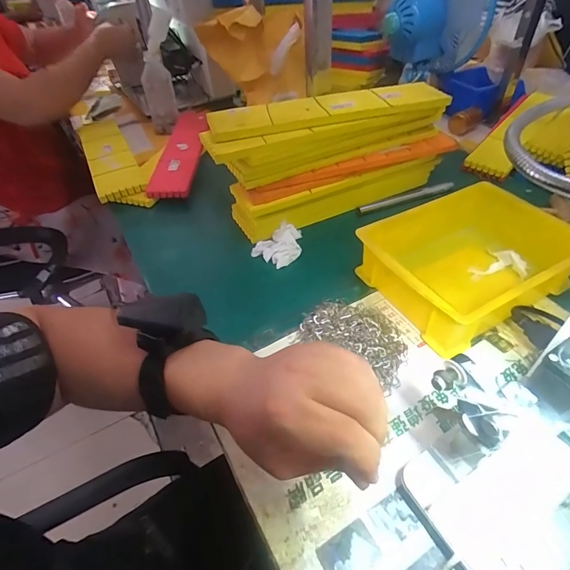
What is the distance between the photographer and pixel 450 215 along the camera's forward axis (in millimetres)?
536

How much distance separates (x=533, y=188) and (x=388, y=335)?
446mm

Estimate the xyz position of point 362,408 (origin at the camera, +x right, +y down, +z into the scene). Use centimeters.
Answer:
(4.4, 7.0, 21.5)

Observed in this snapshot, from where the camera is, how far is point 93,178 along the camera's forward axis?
68.2 centimetres

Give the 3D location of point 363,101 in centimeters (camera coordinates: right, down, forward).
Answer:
(11.4, -26.5, 53.7)

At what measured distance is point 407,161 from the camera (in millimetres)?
599

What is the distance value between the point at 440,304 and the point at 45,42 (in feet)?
4.352

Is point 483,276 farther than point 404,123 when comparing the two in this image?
No

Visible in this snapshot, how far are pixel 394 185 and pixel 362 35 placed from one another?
358 millimetres

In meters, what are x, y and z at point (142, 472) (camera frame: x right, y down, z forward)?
(-0.182, 0.240, 0.497)

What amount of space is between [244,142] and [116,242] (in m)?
0.727

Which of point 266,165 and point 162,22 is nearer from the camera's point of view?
point 266,165

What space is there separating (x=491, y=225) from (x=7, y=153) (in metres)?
1.039

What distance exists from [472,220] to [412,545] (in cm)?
43.2

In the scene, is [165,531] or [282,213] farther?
[282,213]

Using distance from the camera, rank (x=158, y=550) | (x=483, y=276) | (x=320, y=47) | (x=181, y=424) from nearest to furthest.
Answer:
(x=158, y=550)
(x=483, y=276)
(x=320, y=47)
(x=181, y=424)

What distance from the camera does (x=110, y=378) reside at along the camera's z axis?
1.079ft

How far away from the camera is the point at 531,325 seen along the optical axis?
15.28 inches

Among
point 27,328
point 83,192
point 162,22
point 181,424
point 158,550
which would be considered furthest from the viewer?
point 181,424

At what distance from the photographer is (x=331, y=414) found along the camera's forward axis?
0.214m

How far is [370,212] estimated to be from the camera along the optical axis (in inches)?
24.02

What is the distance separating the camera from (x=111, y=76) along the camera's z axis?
103.8 centimetres

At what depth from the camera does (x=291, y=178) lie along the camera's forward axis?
21.27 inches
